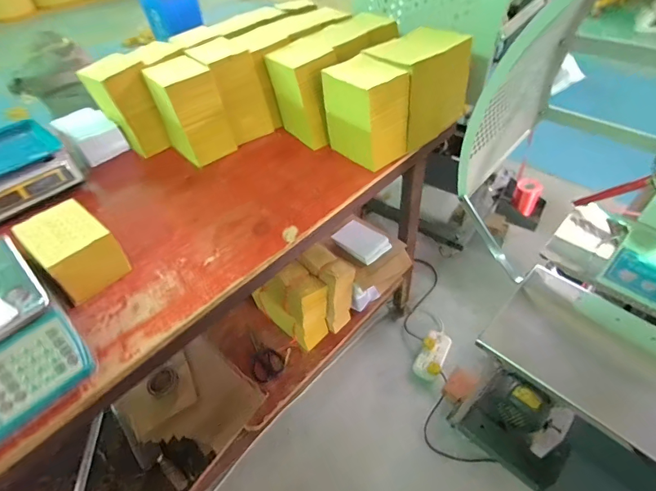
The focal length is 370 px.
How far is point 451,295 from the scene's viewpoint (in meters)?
1.67

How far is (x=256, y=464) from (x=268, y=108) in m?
1.10

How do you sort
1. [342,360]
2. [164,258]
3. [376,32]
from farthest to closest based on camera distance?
1. [342,360]
2. [376,32]
3. [164,258]

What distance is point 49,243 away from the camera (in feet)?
2.10

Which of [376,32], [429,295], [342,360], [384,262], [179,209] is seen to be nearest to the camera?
[179,209]

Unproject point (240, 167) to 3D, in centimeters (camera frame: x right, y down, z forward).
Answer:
(-21.5, -19.3, 92.3)

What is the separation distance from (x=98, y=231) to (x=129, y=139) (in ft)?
1.40

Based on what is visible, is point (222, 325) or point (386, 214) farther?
point (386, 214)

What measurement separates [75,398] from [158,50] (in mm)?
878

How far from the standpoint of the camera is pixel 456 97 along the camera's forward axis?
94.7 cm

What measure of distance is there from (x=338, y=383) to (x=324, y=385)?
5.3 centimetres

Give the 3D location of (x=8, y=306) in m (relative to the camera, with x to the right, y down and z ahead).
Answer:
(-0.468, 0.090, 0.546)

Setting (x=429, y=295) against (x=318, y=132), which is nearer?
(x=318, y=132)

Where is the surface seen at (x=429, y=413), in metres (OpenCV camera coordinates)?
(0.351, 0.584, 1.295)

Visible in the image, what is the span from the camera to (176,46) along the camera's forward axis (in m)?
1.04

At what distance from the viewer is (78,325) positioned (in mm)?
635

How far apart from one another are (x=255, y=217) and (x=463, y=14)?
2.590 feet

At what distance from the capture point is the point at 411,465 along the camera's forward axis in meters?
1.24

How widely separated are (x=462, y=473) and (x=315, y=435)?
48.8 centimetres

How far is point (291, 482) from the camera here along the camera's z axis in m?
1.19

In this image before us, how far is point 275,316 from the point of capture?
118.2 centimetres

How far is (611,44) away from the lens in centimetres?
97.1

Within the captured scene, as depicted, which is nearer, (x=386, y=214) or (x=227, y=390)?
(x=227, y=390)
